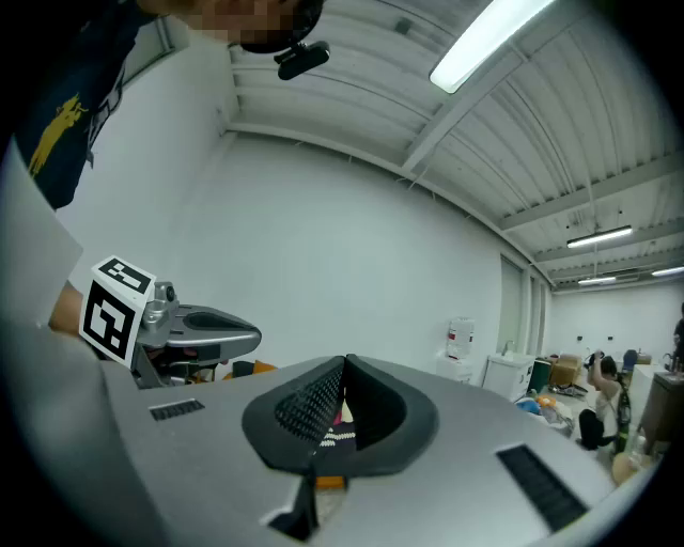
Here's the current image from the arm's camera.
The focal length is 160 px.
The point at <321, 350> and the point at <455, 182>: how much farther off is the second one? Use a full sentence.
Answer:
With the point at <321, 350> set to zero depth, the point at <455, 182> sits at 1.7ft.
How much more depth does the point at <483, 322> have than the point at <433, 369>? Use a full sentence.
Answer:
Along the depth axis, the point at <483, 322> lies beyond the point at <433, 369> by 1.0ft.
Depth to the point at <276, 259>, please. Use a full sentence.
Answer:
In camera coordinates, the point at <276, 259> has a depth of 4.6ft.
